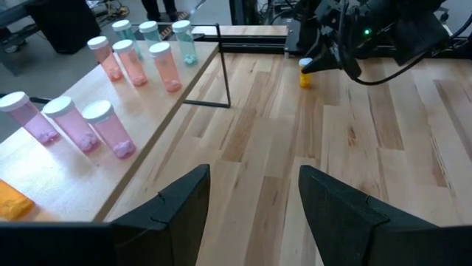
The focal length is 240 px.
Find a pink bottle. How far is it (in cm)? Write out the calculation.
Position in the image: (17, 106)
Endpoints: (23, 126), (37, 109)
Size in the image = √((37 − 23)² + (126 − 109)²) = 22 px
True size ≈ 2.4 cm
Depth = focal length × true size ÷ size in the image = 240 × 2.4 ÷ 22 = 26.2 cm
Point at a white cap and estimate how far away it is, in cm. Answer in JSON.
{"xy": [97, 111], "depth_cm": 21.2}
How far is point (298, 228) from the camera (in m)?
0.325
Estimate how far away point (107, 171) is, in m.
0.240
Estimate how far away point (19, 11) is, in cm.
259.3
